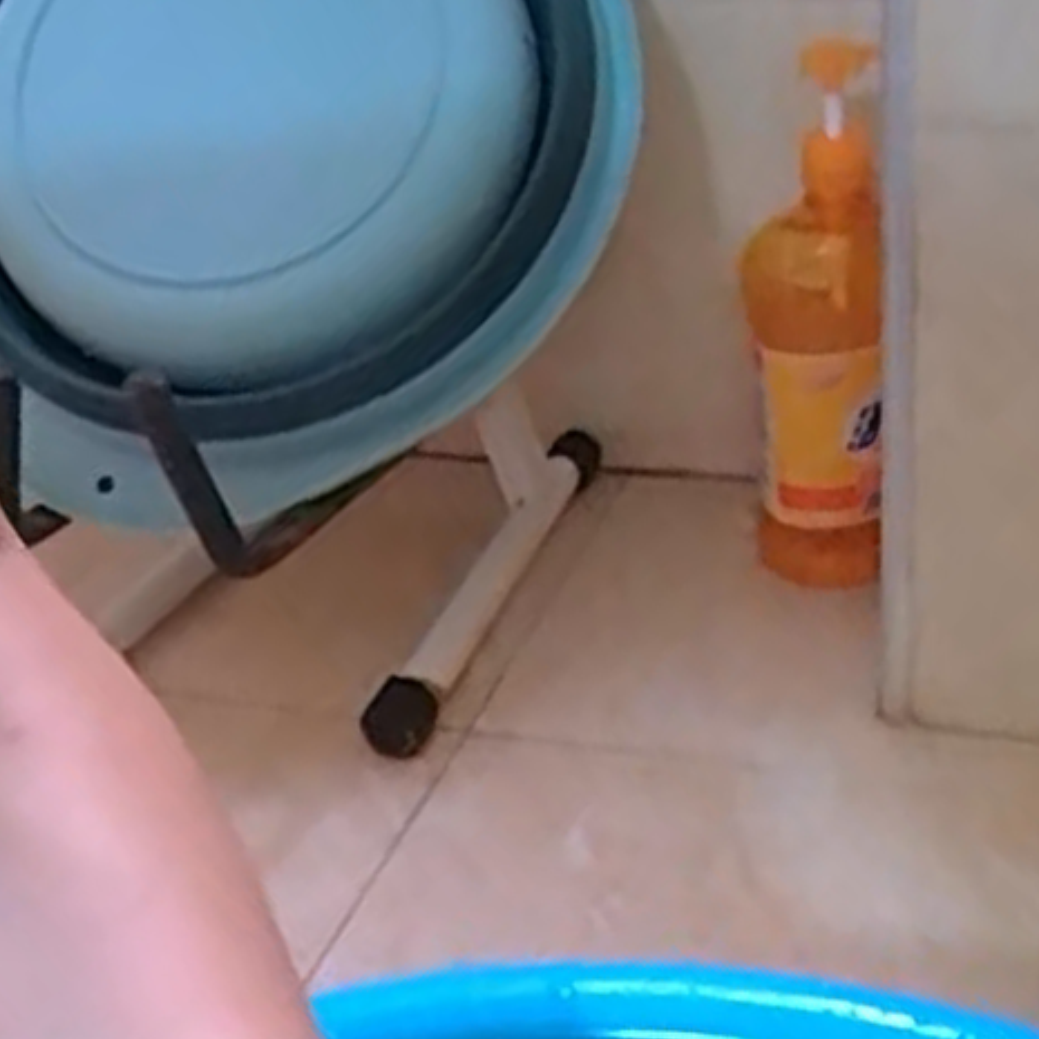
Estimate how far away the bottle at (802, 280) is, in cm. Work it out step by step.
Endpoints: (812, 39), (809, 586)
Physical size ≈ 28.7 cm
Apparent size = √((812 − 809)² + (586 − 39)²) = 547 px
Focal length ≈ 1550 px
Distance = focal length × physical size ÷ apparent size = 1550 × 28.7 ÷ 547 = 81.3 cm
